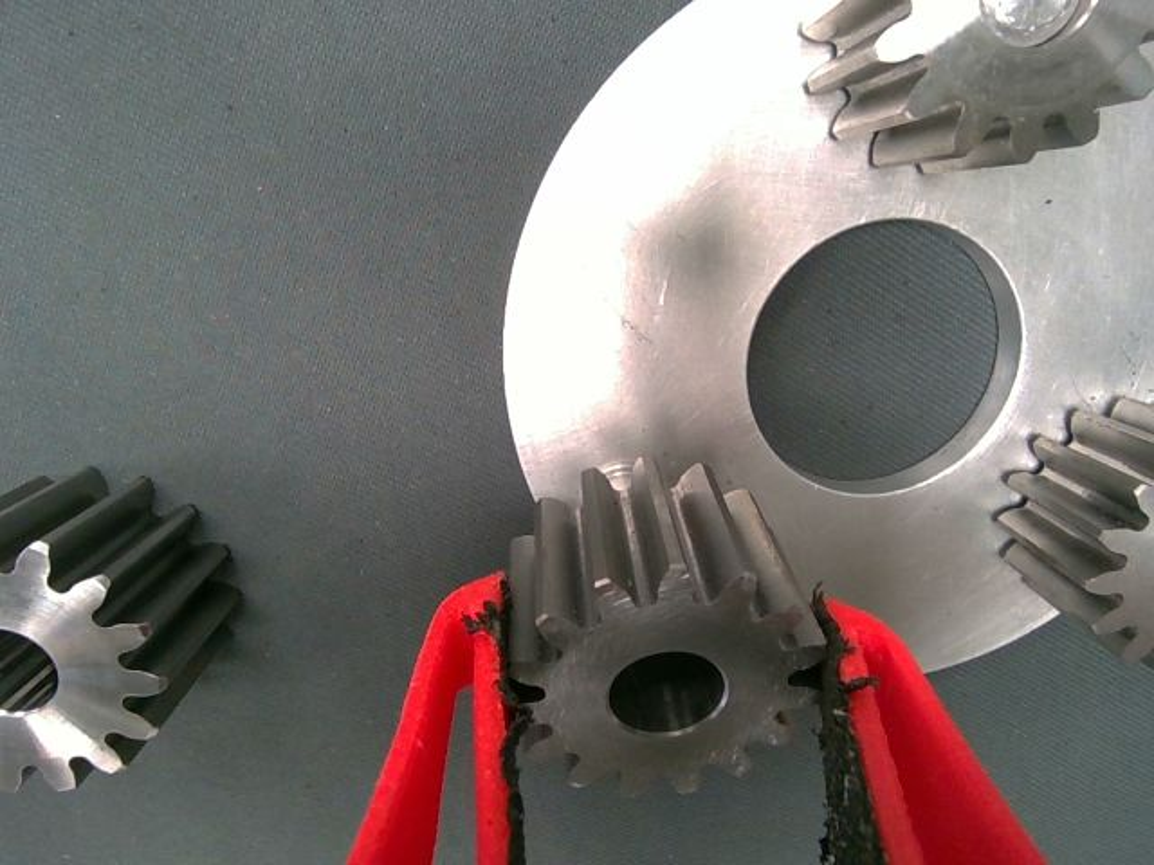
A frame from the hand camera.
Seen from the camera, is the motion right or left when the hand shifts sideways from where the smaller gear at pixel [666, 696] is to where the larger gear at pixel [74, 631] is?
left
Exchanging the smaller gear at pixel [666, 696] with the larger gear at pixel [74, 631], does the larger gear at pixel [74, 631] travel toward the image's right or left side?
right
